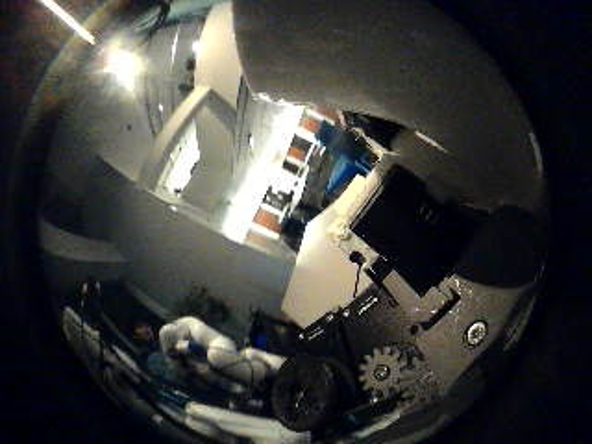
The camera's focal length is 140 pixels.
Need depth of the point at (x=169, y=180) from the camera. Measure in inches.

Around 151.5 inches.

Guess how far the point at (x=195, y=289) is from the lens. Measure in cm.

186.6 centimetres, roughly.

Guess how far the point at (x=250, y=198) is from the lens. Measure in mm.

Around 5753 millimetres.

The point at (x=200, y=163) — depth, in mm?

The depth is 4054 millimetres.

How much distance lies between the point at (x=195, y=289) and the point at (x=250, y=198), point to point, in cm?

approx 439.1 centimetres

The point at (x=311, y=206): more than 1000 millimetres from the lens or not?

Yep.

